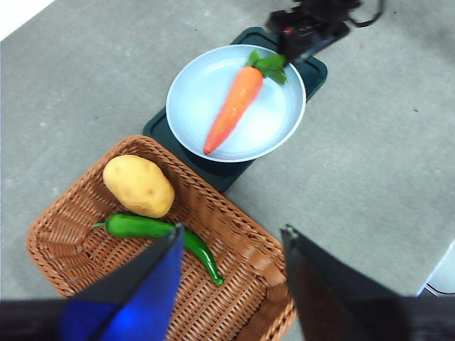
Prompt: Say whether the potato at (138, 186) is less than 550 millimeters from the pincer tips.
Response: yep

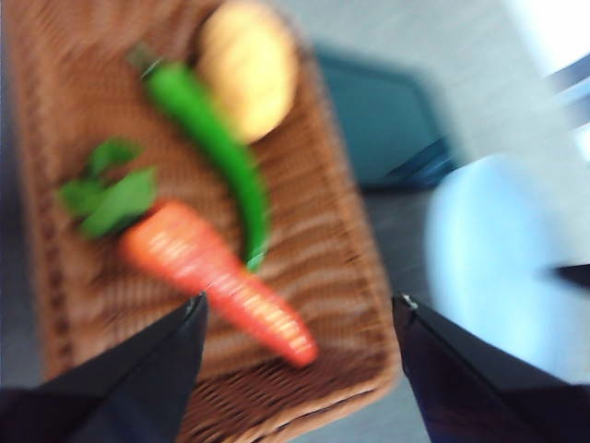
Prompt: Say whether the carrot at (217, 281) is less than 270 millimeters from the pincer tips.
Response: yep

